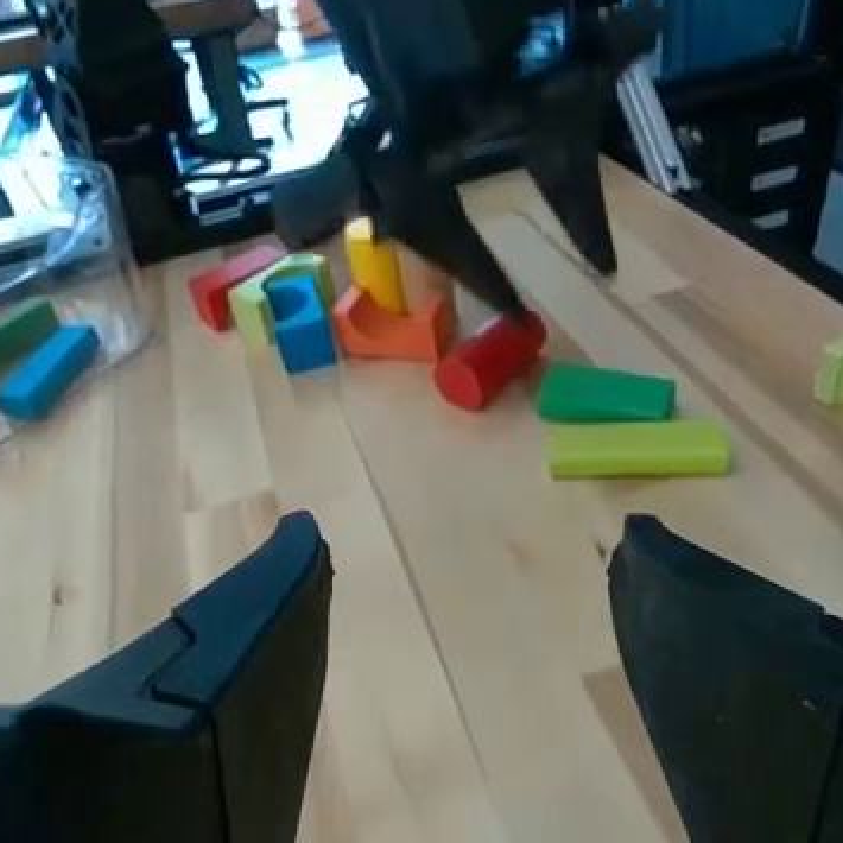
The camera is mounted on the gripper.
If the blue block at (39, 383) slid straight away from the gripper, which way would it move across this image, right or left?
left
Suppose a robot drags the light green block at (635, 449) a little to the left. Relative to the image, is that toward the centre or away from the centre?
toward the centre
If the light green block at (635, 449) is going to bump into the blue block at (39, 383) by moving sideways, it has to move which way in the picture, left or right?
left
